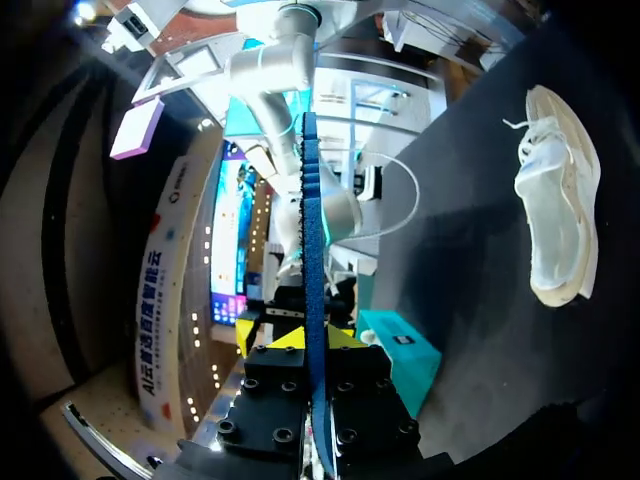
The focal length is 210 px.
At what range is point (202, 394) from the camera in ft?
16.314

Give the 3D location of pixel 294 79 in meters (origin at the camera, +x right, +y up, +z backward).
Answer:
(-0.047, 0.325, -0.320)

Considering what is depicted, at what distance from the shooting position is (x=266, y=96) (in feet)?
1.219

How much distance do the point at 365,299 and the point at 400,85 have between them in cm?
204.8

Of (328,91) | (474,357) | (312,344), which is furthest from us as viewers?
(328,91)

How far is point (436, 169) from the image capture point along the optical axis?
1.703ft

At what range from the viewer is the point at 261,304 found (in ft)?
0.871

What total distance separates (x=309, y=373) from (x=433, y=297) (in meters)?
0.542

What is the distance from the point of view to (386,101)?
8.511 ft

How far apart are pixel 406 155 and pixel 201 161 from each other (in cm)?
538.5

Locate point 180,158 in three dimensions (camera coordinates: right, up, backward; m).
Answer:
(-3.656, 2.296, -4.411)

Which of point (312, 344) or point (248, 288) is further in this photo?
point (248, 288)

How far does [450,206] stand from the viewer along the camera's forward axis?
457 mm

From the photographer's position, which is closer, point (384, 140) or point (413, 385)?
point (413, 385)

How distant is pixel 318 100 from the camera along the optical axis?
322.2cm

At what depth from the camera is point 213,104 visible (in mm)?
2836

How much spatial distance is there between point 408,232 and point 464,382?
1.759 feet
